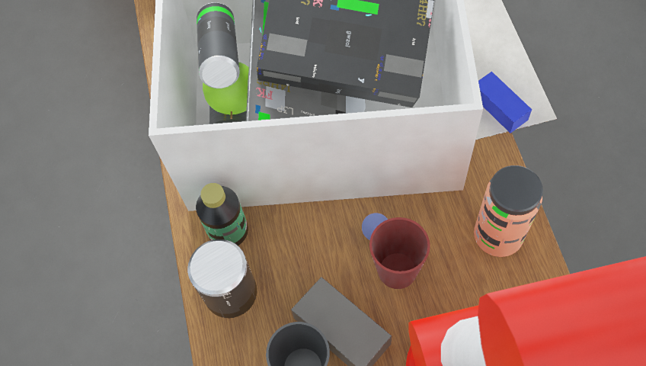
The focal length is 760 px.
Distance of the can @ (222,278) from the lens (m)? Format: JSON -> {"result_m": 0.94}
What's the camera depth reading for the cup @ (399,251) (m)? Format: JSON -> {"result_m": 1.05}
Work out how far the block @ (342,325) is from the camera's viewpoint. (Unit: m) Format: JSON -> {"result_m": 0.97}
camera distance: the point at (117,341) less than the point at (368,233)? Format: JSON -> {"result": false}
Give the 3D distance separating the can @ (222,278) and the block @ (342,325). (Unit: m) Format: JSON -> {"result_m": 0.17}
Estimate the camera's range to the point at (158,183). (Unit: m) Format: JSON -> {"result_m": 1.98}
